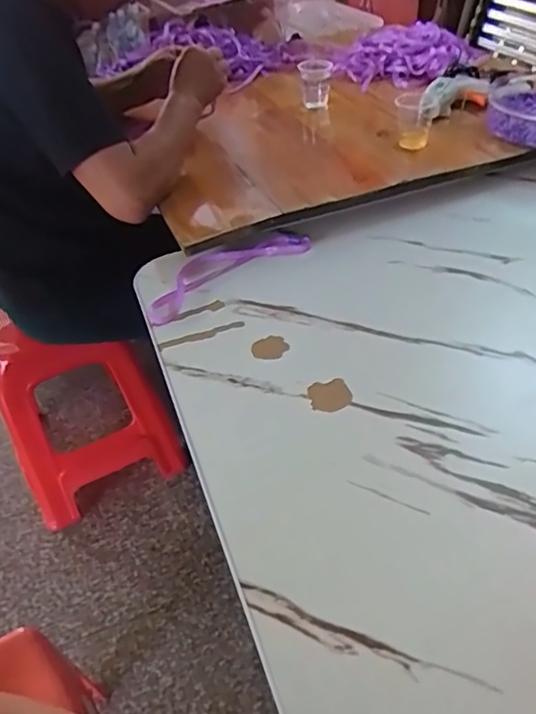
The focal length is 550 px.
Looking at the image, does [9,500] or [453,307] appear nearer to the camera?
[453,307]

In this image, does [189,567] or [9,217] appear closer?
[9,217]

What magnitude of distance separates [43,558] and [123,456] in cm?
29.4

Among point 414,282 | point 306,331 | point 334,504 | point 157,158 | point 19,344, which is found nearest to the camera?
point 334,504

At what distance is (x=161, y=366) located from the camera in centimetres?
62.5

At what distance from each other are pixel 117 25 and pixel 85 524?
124.8cm

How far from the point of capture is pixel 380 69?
1200mm

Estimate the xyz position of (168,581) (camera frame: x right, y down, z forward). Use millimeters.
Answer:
(-220, 498, 1203)

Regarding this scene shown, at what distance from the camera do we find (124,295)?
103.2cm

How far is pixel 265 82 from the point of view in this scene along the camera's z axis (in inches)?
53.10

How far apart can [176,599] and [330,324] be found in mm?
820

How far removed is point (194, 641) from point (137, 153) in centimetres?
91.3

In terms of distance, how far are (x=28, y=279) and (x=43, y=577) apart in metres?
0.689

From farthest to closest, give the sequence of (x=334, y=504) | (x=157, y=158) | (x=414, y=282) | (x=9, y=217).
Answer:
(x=9, y=217)
(x=157, y=158)
(x=414, y=282)
(x=334, y=504)

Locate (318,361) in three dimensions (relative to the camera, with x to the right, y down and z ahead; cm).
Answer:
(5.4, 0.6, 58.8)

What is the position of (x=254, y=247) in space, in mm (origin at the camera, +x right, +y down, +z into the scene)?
(-18, -152, 781)

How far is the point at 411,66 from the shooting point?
1.182 metres

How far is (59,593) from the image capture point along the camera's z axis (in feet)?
3.985

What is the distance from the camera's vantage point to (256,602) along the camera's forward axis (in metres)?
0.398

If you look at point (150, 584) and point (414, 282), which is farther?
point (150, 584)

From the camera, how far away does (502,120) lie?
89.4 centimetres

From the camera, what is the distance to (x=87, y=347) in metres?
1.124

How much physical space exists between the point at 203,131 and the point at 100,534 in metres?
0.929
